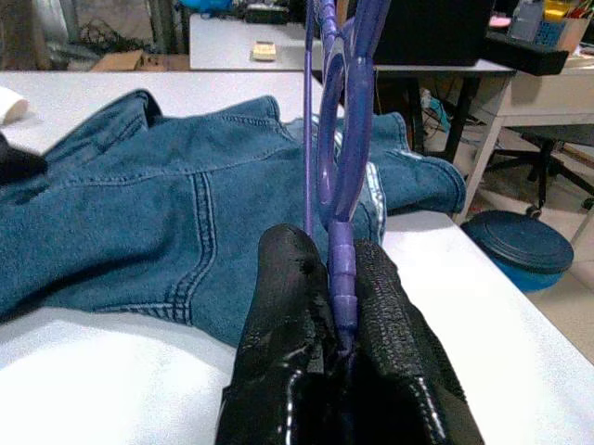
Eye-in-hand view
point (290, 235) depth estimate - 78 millimetres.
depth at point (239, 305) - 190 millimetres.
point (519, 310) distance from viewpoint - 226 millimetres.
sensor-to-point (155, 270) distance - 213 millimetres.
